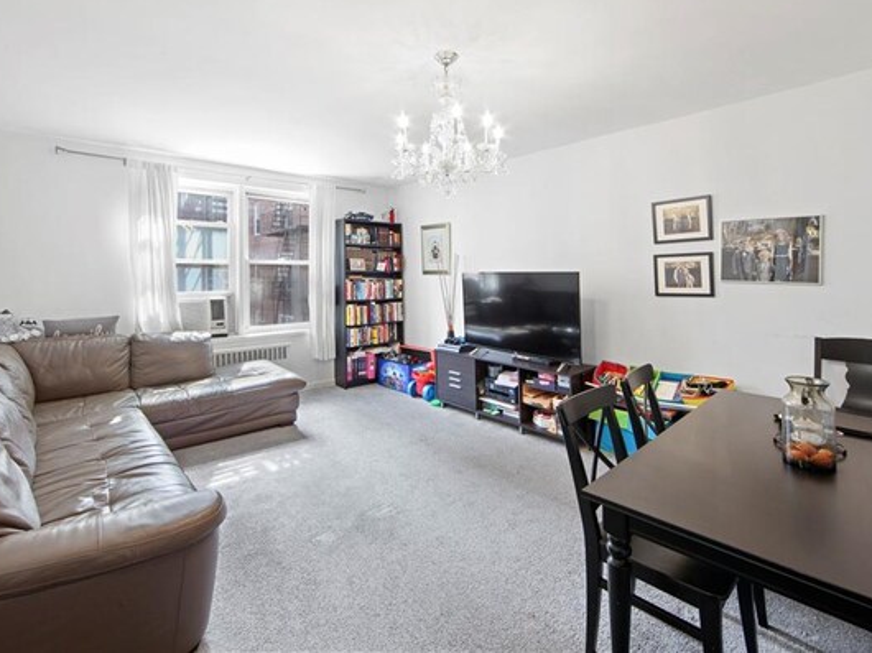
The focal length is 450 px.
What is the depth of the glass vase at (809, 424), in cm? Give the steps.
Opposite edges: (813, 377), (808, 469)
True span ≈ 28.9 cm
Apparent span = √((813 - 808)² + (469 - 377)²) = 92 px
Distance from the camera = focal length · true span / apparent span = 450 · 28.9 / 92 = 141.4 cm
